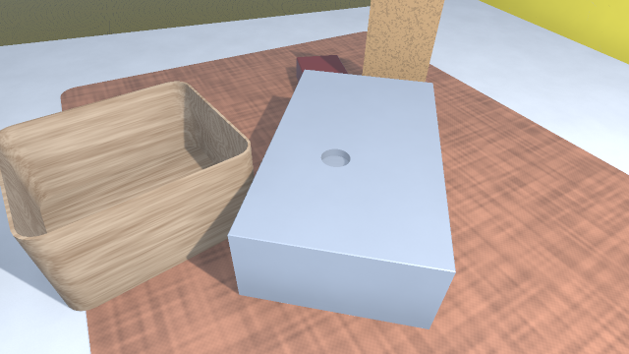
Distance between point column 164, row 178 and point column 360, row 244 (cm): 19.7 cm
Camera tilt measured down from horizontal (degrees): 41 deg
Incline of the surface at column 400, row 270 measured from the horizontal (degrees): 90 deg
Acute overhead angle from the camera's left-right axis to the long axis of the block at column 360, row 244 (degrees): 80 deg
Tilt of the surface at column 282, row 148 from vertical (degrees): 90 deg
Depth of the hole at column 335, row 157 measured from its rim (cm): 0.6 cm
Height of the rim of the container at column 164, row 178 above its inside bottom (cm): 6.6 cm
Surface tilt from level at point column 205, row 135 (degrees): 90 deg
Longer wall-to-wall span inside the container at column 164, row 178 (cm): 13.3 cm
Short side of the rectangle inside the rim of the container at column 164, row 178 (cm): 11.9 cm
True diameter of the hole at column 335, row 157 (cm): 2.0 cm
